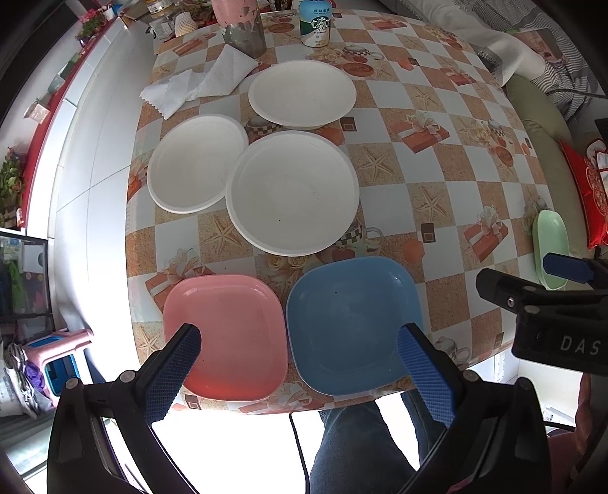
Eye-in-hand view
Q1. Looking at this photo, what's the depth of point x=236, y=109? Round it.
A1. About 28 centimetres

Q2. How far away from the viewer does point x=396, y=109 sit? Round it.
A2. About 28 centimetres

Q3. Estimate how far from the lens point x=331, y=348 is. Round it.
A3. About 25 centimetres

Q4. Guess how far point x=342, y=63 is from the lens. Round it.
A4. About 28 centimetres

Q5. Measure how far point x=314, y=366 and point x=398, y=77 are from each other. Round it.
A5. About 46 centimetres

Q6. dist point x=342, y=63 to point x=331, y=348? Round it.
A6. About 43 centimetres

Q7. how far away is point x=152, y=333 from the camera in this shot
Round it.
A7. About 26 centimetres

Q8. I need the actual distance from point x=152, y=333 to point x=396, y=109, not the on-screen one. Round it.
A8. About 47 centimetres

